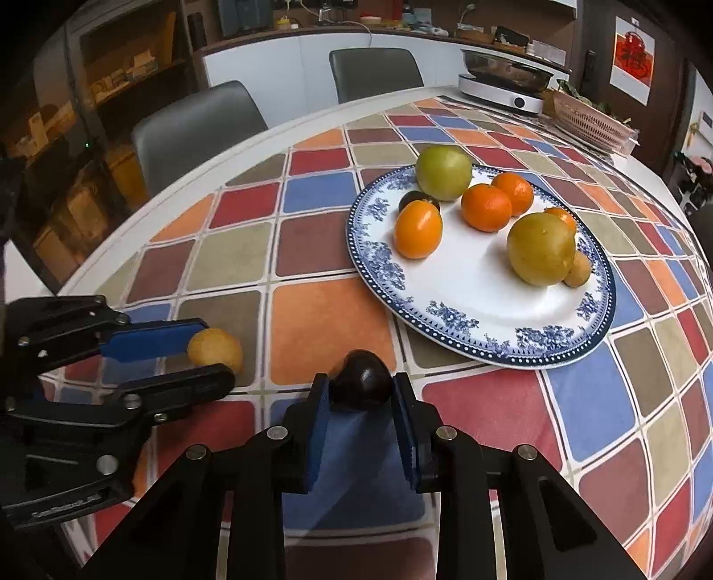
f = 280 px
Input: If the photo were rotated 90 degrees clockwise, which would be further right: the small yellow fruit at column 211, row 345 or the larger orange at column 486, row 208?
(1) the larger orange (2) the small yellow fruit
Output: 1
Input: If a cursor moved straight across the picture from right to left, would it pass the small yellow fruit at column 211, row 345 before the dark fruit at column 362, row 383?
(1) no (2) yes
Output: 1
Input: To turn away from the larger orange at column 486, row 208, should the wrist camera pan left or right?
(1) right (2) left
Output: 2
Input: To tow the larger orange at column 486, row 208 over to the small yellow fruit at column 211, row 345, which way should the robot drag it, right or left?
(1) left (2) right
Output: 1
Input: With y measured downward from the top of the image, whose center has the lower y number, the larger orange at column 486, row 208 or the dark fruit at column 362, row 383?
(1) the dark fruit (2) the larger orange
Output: 2
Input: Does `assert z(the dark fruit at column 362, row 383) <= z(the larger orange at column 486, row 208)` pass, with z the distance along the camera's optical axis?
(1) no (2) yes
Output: 2
